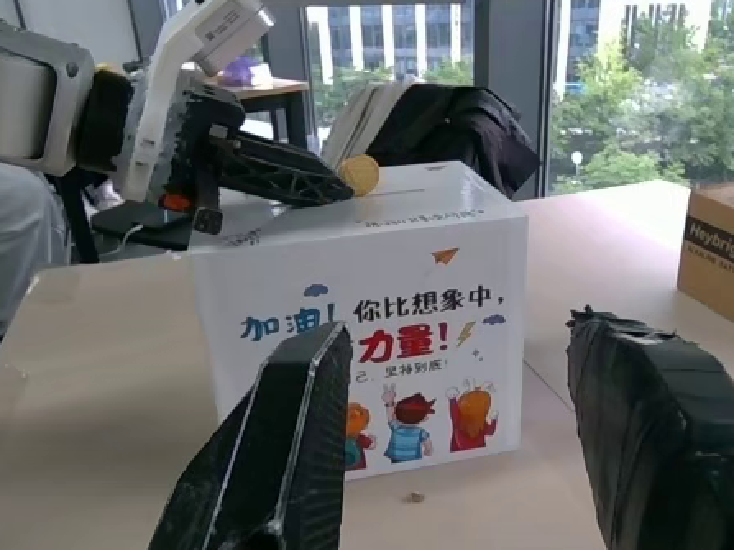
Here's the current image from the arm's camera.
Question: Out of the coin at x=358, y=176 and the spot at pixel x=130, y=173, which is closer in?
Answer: spot at pixel x=130, y=173

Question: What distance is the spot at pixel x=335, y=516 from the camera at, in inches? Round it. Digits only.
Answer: 3

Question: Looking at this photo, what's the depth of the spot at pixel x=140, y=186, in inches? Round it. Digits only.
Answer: 12

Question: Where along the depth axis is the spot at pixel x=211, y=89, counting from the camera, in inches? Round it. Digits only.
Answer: 12

